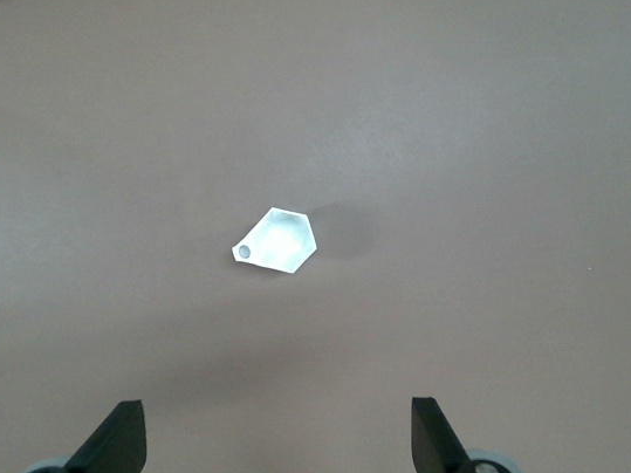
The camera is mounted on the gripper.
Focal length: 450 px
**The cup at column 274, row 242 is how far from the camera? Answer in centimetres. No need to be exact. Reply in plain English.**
The depth of the cup at column 274, row 242 is 62 centimetres.

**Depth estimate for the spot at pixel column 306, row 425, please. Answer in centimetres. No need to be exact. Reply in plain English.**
The spot at pixel column 306, row 425 is at a depth of 69 centimetres.

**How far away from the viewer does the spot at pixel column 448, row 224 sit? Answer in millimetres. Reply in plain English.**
From the viewpoint of this photo, the spot at pixel column 448, row 224 is 667 millimetres away.

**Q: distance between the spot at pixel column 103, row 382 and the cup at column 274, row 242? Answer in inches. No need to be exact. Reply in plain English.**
As the crow flies, the spot at pixel column 103, row 382 to the cup at column 274, row 242 is 14 inches.

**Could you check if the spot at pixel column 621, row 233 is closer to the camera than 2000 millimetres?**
Yes

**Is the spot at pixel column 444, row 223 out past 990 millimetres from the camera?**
No

